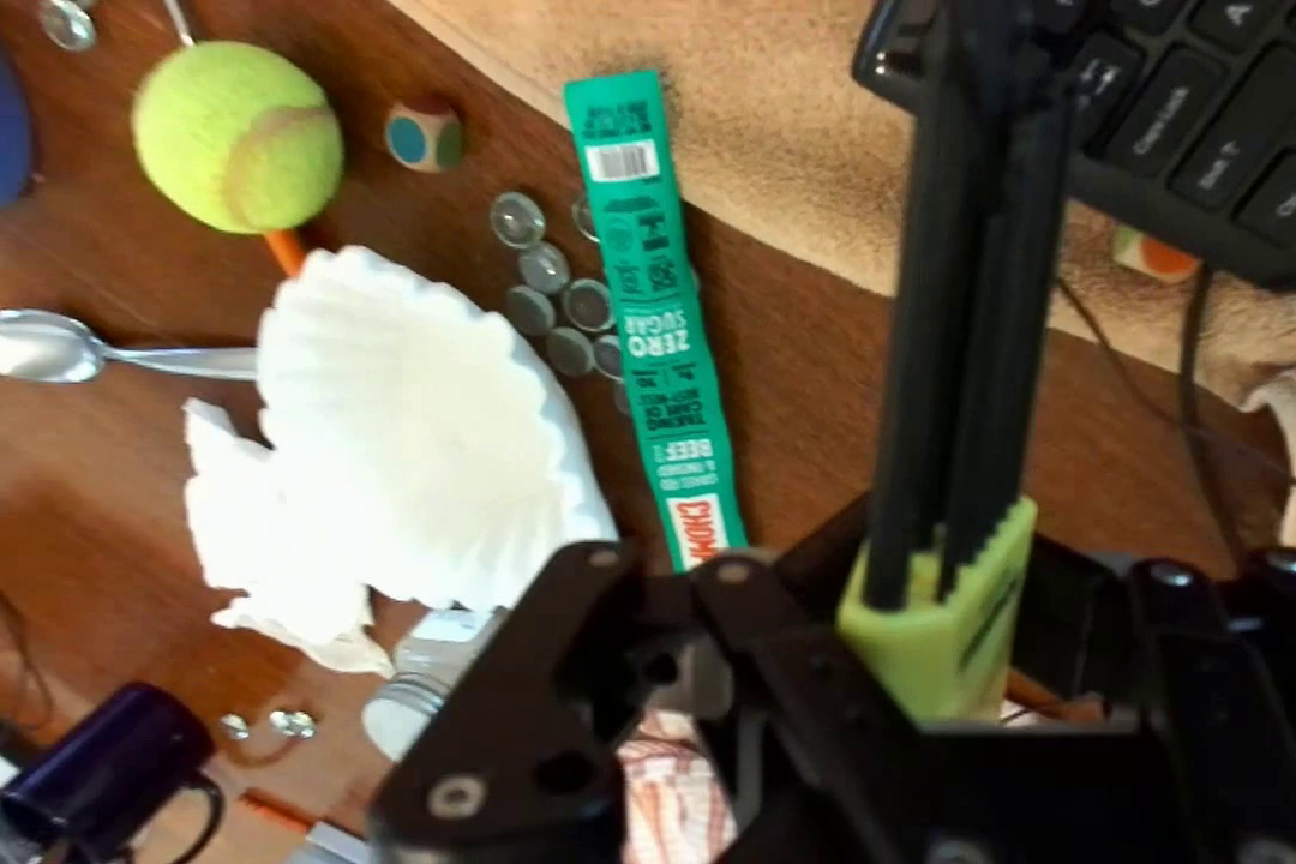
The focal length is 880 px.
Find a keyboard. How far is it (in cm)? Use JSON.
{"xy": [1275, 109], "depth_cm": 21.4}
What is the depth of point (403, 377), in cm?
37.3
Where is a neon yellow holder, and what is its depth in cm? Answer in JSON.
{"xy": [939, 661], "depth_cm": 11.3}
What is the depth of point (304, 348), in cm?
34.5
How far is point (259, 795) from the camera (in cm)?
66.9
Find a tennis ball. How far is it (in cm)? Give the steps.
Location: (234, 124)
Opposite edges: (182, 208), (295, 66)
Apparent size = √((295 − 182)² + (208 − 66)²) = 181 px
True size ≈ 6.3 cm
Depth = focal length × true size / apparent size = 880 × 6.3 / 181 = 30.6 cm
